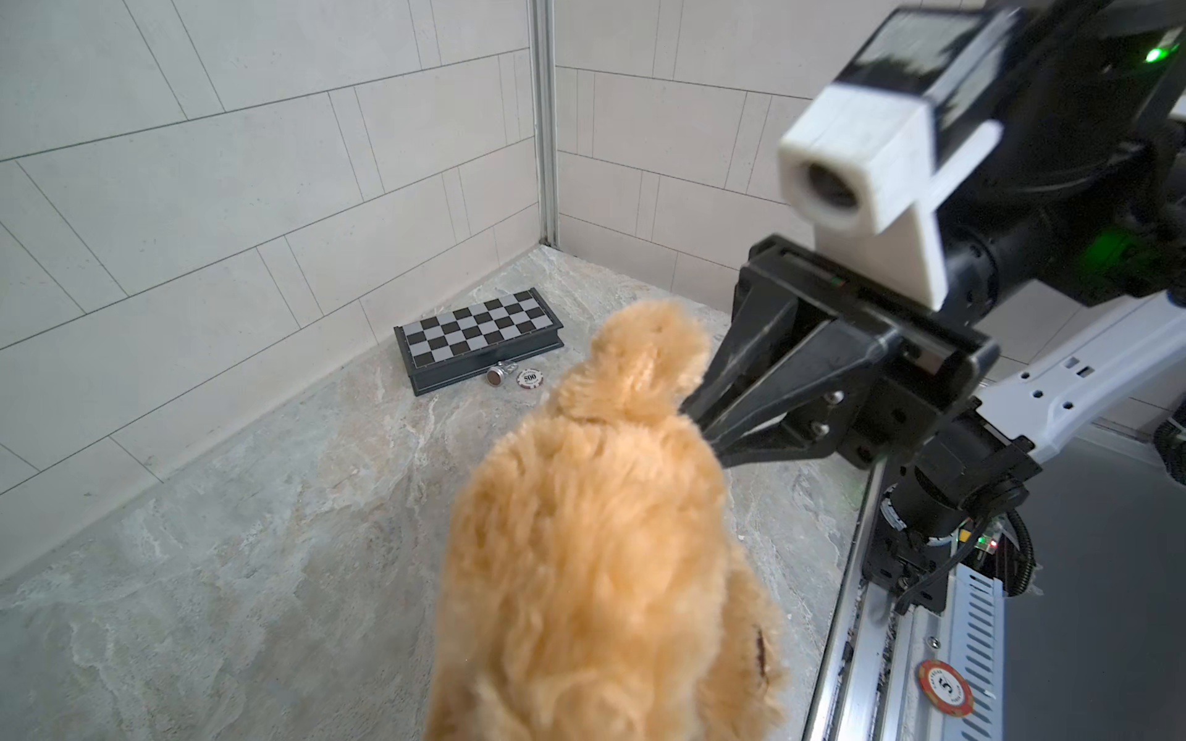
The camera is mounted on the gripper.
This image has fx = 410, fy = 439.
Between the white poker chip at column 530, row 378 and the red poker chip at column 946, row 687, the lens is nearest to the red poker chip.
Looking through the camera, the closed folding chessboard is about sixty-seven centimetres away.
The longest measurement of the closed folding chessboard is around twenty-five centimetres.
